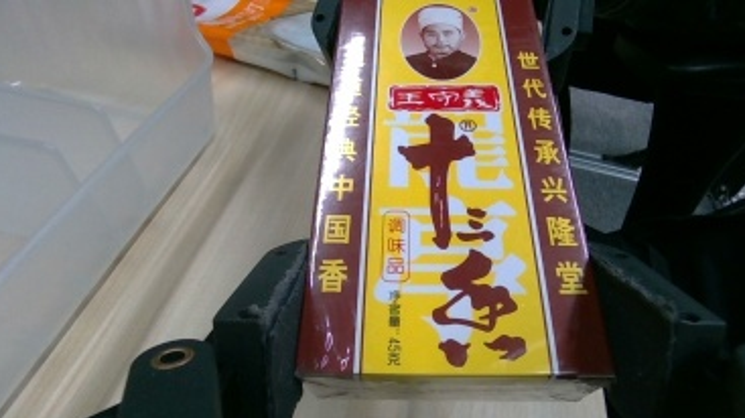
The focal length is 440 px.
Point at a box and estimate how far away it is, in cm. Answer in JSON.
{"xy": [451, 309], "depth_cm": 7.5}
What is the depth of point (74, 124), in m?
0.171
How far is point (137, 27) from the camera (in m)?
0.243
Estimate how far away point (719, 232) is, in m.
0.305
